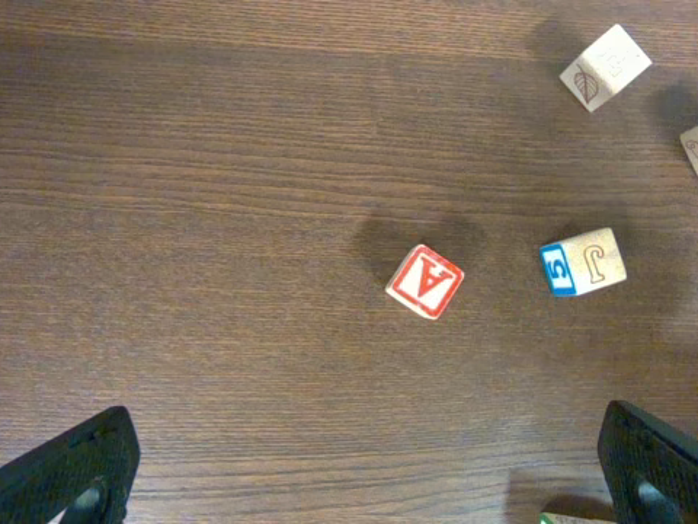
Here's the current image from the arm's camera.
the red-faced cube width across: 3.2 centimetres
